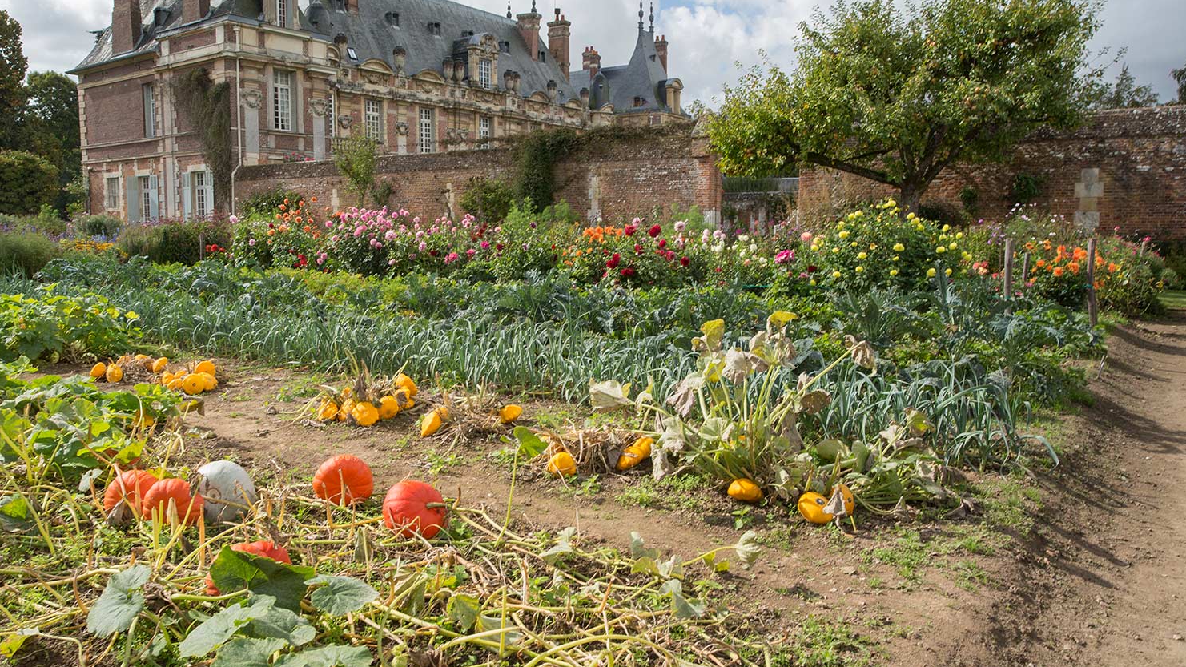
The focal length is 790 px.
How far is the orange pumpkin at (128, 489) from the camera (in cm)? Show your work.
Endpoints: (104, 508), (154, 476)
Real span: about 17.3 cm
Apparent span = sqrt((154 - 104)^2 + (508 - 476)^2) = 59 px
Depth = focal length * real span / apparent span = 790 * 17.3 / 59 = 231.6 cm
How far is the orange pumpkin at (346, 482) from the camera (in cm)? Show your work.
Endpoints: (311, 483), (373, 483)
Real span: about 19.3 cm
Apparent span = 373 - 311 = 62 px
Depth = focal length * real span / apparent span = 790 * 19.3 / 62 = 245.9 cm
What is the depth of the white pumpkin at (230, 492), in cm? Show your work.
Endpoints: (226, 460), (226, 521)
Real span: about 17.9 cm
Apparent span = 521 - 460 = 61 px
Depth = focal length * real span / apparent span = 790 * 17.9 / 61 = 231.8 cm
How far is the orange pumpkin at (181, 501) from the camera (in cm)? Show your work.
Endpoints: (142, 501), (203, 501)
Real span: about 16.6 cm
Apparent span = 203 - 142 = 61 px
Depth = focal length * real span / apparent span = 790 * 16.6 / 61 = 215.0 cm
